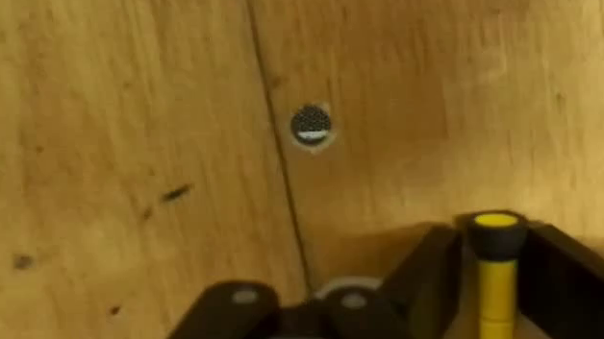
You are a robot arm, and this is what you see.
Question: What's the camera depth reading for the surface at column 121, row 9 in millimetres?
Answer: About 150 mm

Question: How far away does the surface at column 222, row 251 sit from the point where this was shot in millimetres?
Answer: About 157 mm

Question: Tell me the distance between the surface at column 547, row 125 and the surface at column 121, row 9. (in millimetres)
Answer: About 95 mm

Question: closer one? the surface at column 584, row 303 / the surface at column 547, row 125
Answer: The surface at column 584, row 303

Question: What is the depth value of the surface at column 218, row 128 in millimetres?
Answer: About 153 mm

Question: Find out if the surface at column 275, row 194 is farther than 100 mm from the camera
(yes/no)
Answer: Yes

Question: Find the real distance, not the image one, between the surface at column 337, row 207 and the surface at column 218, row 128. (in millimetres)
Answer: About 31 mm

